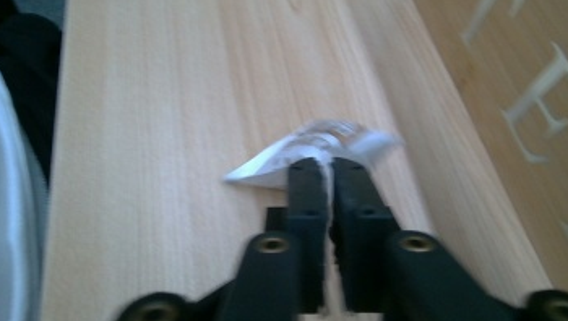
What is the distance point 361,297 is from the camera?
0.249 ft

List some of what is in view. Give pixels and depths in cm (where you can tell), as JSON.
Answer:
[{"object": "small white sachet", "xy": [320, 143]}, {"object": "box wall", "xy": [536, 106], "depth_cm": 12.2}]

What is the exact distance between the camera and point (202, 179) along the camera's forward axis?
15.1cm

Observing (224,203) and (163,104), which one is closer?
(224,203)

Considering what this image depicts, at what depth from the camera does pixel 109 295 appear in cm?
13.0

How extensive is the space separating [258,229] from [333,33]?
0.368ft

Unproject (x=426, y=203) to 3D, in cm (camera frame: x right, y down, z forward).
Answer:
(5.8, 1.8, 14.2)

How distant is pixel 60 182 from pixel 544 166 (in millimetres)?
191

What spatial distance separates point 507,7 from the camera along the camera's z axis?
128 millimetres

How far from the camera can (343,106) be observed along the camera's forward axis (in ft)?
0.54

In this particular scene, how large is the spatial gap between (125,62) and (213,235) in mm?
105

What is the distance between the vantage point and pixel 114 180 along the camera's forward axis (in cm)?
15.2

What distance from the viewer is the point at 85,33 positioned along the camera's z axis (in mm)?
193

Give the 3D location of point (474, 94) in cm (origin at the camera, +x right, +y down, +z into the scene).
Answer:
(8.6, -3.0, 15.7)

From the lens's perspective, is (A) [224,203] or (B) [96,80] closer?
(A) [224,203]

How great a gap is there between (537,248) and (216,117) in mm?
143

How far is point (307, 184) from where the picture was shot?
89mm
